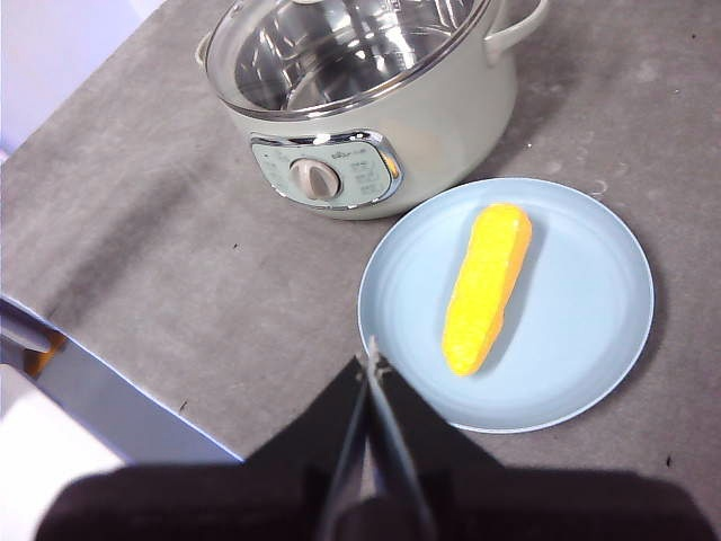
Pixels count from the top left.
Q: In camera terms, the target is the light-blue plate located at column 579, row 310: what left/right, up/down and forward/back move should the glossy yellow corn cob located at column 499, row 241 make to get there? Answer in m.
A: 0.053 m right, 0.048 m down, 0.007 m back
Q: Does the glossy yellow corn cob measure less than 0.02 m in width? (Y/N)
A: N
